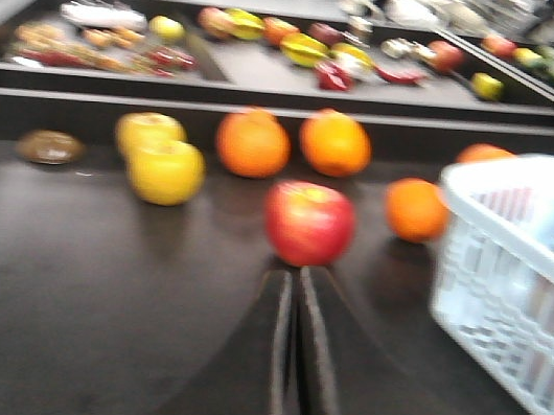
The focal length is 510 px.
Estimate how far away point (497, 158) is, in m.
0.735
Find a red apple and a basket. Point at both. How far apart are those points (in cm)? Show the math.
Red apple: pixel (214, 19), depth ≈ 137.3 cm
Basket: pixel (536, 293), depth ≈ 39.2 cm
Offset in the image plane ≈ 65.6 cm
Depth offset = 137.3 - 39.2 = 98.1 cm
Straight-line distance = sqrt(offset in the image plane^2 + depth offset^2) = sqrt(65.6^2 + 98.1^2) = 118.0 cm
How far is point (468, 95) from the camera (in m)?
1.283
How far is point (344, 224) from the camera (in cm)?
54.2
